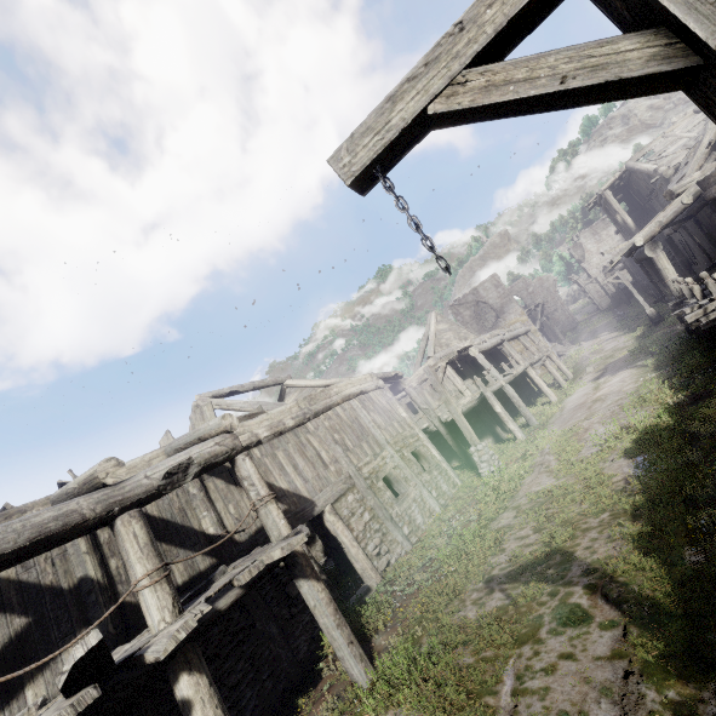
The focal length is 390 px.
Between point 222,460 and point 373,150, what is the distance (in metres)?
6.88

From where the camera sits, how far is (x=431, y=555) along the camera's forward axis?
34.1 ft

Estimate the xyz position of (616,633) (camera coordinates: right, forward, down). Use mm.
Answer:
(2896, 4461, 3088)

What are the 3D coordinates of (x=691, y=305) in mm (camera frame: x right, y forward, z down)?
(9944, 11640, -1567)

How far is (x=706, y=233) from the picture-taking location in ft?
49.7

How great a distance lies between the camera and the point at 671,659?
12.7 ft

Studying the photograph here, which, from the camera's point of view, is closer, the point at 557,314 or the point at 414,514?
the point at 414,514

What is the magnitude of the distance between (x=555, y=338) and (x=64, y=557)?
197ft

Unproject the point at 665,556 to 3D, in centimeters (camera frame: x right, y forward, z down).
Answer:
(398, 511, 257)

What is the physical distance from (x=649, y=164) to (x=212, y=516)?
32.5m

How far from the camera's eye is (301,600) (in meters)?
8.99

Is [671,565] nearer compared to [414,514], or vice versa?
[671,565]

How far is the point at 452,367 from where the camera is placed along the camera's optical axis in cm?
2323

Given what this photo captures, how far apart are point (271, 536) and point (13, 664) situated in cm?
399

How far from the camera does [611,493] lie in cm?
740

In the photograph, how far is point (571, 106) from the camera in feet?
5.24

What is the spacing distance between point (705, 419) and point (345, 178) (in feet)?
35.2

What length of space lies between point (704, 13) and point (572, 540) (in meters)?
7.53

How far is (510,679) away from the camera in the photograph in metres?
4.76

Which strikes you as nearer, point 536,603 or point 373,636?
point 536,603

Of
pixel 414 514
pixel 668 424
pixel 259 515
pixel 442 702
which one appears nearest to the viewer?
pixel 442 702

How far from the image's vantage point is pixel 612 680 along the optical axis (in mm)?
3953

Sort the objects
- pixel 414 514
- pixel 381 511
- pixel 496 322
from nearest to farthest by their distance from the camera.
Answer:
pixel 381 511 < pixel 414 514 < pixel 496 322
